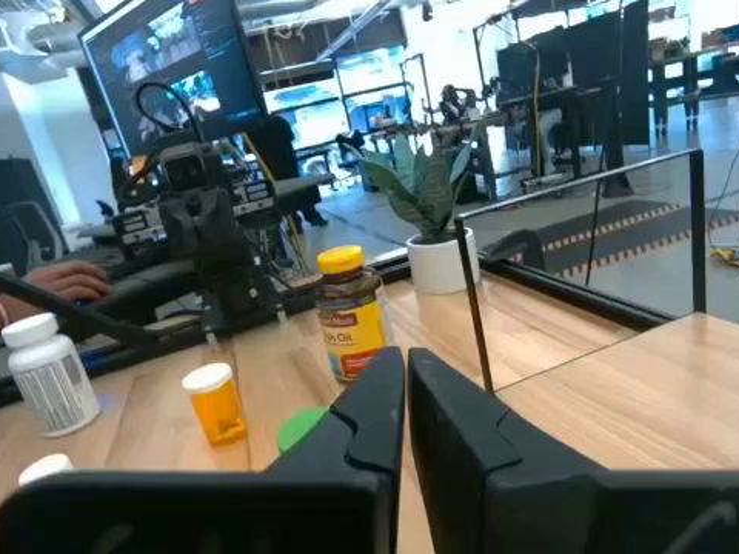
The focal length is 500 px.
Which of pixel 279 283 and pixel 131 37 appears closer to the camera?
pixel 279 283

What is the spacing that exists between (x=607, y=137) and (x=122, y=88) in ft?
10.09

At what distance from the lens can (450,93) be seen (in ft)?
13.18

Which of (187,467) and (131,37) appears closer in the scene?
(187,467)

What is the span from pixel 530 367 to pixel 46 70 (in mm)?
4817

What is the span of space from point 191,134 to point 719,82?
457.4 centimetres

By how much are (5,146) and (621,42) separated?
4595mm

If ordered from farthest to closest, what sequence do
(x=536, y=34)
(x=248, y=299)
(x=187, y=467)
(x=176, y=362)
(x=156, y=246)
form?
(x=536, y=34) > (x=248, y=299) > (x=176, y=362) > (x=156, y=246) > (x=187, y=467)

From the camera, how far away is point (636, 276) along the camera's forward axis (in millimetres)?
2208

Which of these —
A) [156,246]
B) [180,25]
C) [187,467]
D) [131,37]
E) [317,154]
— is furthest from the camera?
[317,154]

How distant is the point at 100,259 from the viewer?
3.344ft

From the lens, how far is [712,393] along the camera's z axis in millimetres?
319

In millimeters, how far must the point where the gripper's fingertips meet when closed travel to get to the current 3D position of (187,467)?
404

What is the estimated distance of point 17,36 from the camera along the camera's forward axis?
3884mm

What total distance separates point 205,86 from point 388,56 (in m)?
3.48

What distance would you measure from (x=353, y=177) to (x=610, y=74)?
2.09 meters

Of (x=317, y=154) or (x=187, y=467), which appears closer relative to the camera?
(x=187, y=467)

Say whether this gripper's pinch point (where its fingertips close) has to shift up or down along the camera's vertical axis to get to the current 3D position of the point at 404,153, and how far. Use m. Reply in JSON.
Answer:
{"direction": "up", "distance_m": 0.186}

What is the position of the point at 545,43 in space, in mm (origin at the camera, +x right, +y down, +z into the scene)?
(1206, -1596, 3428)

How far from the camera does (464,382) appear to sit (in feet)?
0.28

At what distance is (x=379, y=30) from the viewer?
4362mm

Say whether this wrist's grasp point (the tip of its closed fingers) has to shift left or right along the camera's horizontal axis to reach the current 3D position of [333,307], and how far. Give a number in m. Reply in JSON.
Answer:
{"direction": "left", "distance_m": 0.044}

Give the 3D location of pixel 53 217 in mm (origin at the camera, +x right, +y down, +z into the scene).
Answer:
(-2464, -462, 3831)

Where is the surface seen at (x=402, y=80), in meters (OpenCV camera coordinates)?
(0.282, -1.683, 4.294)

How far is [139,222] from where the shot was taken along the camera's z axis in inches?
21.99

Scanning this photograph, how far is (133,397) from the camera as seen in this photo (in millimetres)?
603

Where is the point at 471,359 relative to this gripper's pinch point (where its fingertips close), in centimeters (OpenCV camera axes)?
(9.6, 6.6, 40.7)
